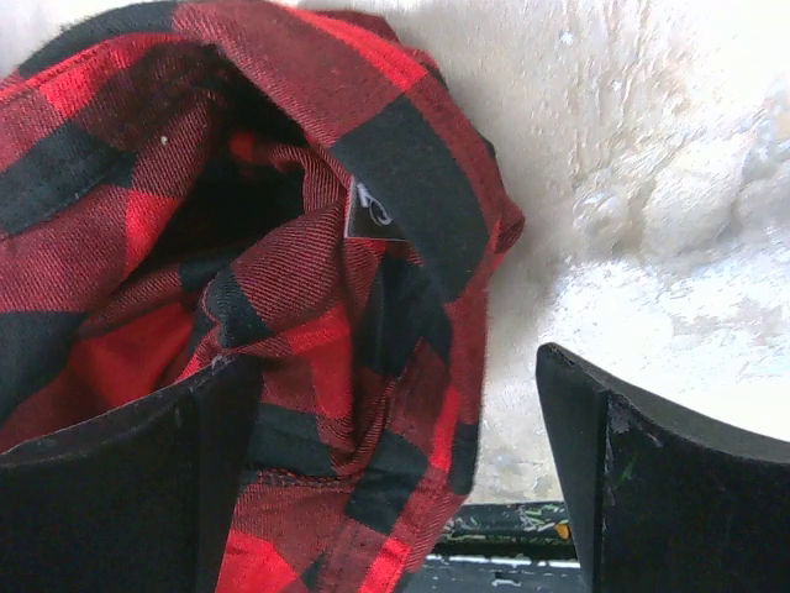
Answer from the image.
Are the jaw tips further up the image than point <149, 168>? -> No
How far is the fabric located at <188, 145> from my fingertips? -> Roughly 8.2 cm
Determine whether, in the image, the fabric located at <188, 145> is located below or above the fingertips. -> Above
